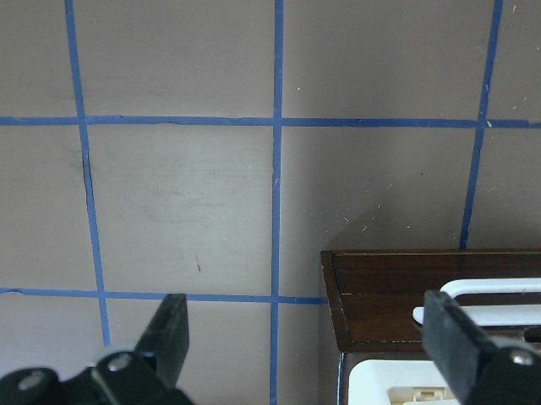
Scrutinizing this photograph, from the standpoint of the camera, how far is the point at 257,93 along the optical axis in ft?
1.52

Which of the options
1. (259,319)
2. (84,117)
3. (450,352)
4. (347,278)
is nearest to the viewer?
(450,352)

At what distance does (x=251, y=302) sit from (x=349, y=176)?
0.21 metres

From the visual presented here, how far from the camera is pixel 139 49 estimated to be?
45.7cm

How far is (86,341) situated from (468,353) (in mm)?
581

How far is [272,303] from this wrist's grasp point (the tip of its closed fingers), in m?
0.39

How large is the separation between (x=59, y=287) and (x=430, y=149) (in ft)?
1.71

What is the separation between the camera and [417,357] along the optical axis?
307 mm

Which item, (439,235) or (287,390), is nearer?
(439,235)

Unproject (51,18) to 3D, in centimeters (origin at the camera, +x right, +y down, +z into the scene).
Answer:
(-25.9, -21.1, 45.3)

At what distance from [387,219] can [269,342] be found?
236mm

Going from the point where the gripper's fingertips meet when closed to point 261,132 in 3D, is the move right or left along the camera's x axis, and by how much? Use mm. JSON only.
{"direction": "left", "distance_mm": 30}

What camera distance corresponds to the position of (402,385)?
29.5cm

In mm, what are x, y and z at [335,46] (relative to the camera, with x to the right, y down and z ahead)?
(66, -176, 448)

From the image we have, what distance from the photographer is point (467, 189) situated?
0.48 meters

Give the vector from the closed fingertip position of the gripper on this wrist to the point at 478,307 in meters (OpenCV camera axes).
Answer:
(0.179, 0.062, 0.214)

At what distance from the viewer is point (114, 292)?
1.776 feet

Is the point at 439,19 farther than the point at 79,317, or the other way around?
the point at 79,317

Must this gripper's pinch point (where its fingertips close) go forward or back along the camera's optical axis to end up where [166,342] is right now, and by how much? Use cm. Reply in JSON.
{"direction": "back", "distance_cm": 4.3}

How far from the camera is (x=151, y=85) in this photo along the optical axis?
0.47 meters

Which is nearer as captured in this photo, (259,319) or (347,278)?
(347,278)

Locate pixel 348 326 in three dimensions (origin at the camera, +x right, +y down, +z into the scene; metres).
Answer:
(0.062, 0.109, 0.345)

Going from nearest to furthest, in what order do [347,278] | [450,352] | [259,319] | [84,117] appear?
1. [450,352]
2. [347,278]
3. [84,117]
4. [259,319]

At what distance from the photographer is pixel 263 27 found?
446mm

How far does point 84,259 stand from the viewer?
1.740ft

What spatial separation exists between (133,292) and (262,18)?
0.39 metres

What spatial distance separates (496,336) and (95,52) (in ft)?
1.69
